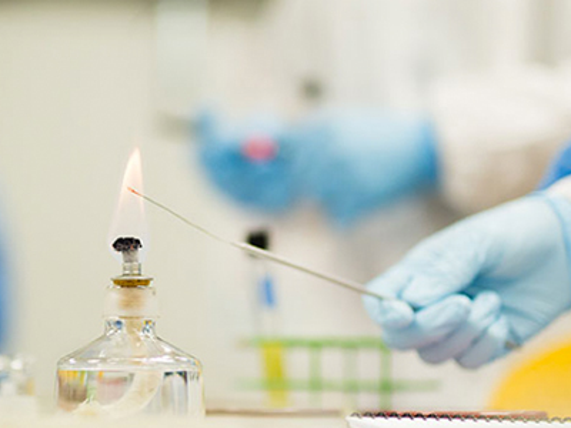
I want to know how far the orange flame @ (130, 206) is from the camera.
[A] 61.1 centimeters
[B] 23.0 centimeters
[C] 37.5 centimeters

[A]

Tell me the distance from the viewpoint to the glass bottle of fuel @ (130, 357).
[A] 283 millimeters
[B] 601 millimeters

[B]

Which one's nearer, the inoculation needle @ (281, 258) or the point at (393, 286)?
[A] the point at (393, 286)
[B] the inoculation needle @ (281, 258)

[B]

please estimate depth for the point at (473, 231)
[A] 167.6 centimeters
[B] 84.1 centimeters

[B]

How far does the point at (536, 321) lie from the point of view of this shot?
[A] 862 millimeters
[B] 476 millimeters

[A]

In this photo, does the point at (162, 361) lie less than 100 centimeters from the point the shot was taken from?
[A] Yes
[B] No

[A]

